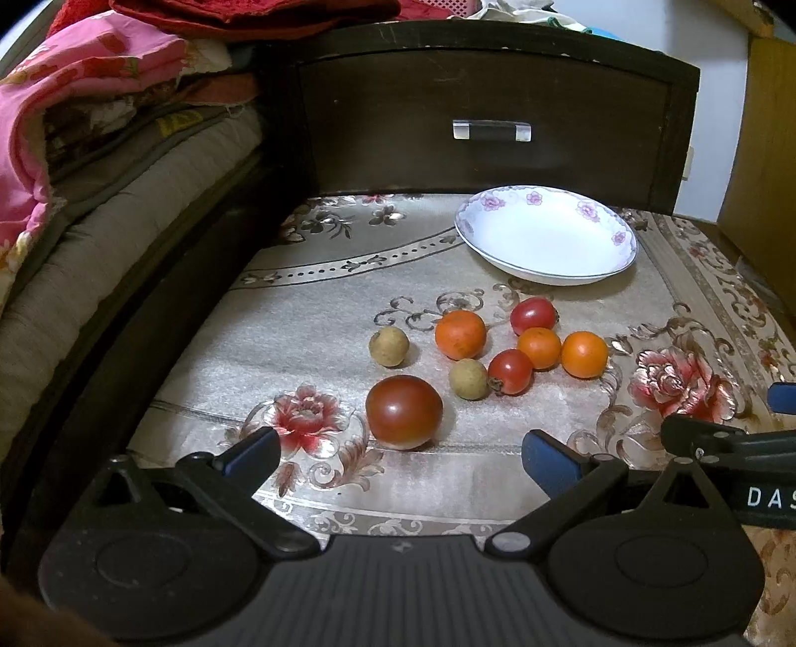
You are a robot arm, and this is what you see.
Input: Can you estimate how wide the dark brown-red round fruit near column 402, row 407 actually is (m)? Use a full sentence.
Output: The dark brown-red round fruit near column 402, row 407 measures 0.041 metres across.
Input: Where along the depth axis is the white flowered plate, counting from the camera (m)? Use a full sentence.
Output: Relative to the camera, the white flowered plate sits at a depth of 0.349 metres.
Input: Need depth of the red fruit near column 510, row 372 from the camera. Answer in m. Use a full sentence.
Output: Seen from the camera, the red fruit near column 510, row 372 lies at a depth of 0.218 metres.
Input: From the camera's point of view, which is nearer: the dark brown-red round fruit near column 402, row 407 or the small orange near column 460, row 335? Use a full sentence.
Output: Of the dark brown-red round fruit near column 402, row 407 and the small orange near column 460, row 335, nearest the camera position is the dark brown-red round fruit.
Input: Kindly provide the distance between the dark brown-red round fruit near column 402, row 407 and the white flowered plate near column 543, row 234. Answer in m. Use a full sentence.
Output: Going straight from the dark brown-red round fruit near column 402, row 407 to the white flowered plate near column 543, row 234 covers 0.263 metres.
